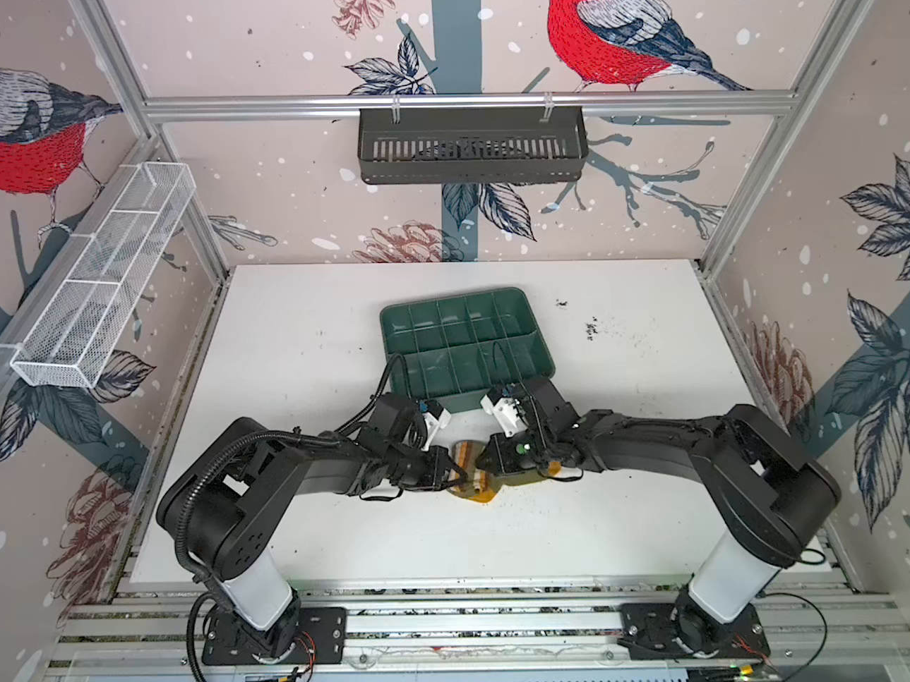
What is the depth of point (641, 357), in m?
1.066
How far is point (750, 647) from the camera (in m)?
0.730
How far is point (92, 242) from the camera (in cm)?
77.3
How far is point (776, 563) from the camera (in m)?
0.474
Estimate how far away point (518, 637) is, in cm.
75.3
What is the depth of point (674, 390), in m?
1.014
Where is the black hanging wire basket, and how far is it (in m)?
(394, 146), 0.952 m
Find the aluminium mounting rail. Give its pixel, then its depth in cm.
(816, 624), 67.8 cm
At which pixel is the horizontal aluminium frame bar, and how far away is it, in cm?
(703, 104), 93.2 cm
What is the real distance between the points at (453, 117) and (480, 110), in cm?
5.0
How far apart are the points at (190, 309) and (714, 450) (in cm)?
108.1
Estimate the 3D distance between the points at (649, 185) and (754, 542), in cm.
81.2
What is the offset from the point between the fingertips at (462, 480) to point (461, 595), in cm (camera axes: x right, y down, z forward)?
-0.6, 15.3, -8.0
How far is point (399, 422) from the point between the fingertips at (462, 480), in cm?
19.8
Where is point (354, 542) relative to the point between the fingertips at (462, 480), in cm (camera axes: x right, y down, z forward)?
-17.7, 8.3, -5.2
